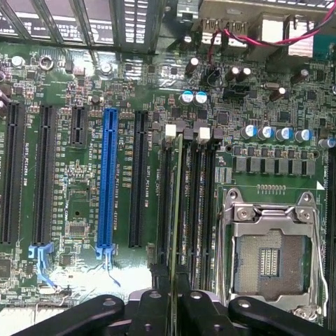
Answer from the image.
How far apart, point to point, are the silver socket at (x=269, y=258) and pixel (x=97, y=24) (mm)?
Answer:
I get 190 mm.
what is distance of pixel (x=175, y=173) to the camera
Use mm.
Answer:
The depth is 186 mm.
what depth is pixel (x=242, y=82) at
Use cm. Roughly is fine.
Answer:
Its depth is about 20 cm.
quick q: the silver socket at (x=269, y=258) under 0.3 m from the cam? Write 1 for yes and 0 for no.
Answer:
1
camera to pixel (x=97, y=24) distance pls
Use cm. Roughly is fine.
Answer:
Its depth is about 16 cm.
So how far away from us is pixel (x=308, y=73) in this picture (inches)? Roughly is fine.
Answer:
The depth is 8 in.
